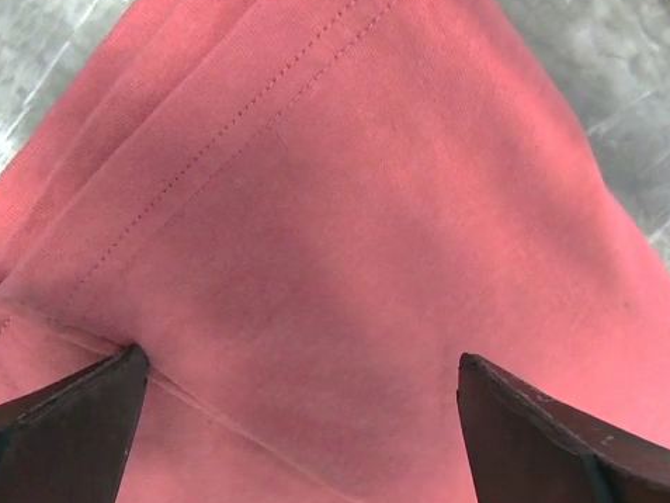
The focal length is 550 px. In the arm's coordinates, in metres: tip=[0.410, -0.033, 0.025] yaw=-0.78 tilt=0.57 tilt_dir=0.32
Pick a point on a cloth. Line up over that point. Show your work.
Cloth: at (313, 181)
Going straight down, the gripper lands at: (287, 341)
Offset right in the image ≈ 0.008 m
Offset up in the image ≈ 0.046 m
Image right, in the arm's axes = (cos(yaw), sin(yaw)) = (cos(-0.78), sin(-0.78)) = (0.711, -0.703)
Image up, in the arm's axes = (-sin(yaw), cos(yaw)) = (0.703, 0.711)
Move = offset right × image right + offset up × image up = 0.008 × (0.711, -0.703) + 0.046 × (0.703, 0.711) = (0.038, 0.027) m
Target = tip + move = (0.410, -0.033) + (0.038, 0.027) = (0.448, -0.006) m
Length of the move = √(0.038² + 0.027²) = 0.047 m
Lined up before the move (within 0.02 m)? 0.047 ≥ 0.02, so no
